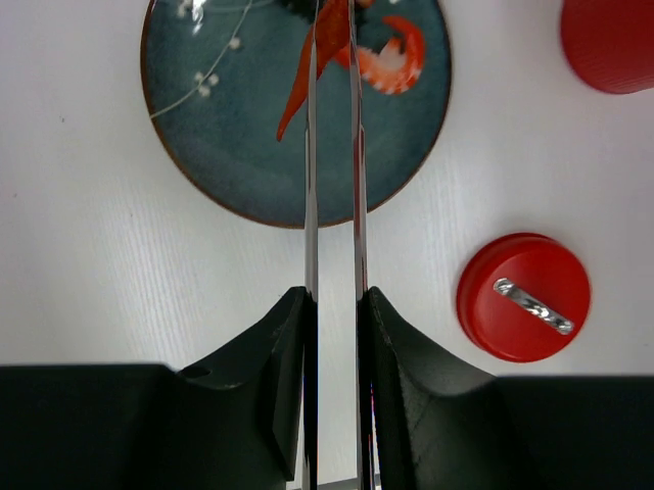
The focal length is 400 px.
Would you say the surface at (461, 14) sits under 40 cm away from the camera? Yes.
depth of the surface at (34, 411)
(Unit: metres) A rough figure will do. Roughly 0.03 m from the viewpoint.
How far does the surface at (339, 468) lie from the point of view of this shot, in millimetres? 364 mm or so.
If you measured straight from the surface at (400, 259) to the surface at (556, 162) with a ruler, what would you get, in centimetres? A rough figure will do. I'd say 15 cm.
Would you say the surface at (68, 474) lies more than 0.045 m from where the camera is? No.
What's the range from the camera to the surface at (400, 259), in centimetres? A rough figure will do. Maybe 33 cm.
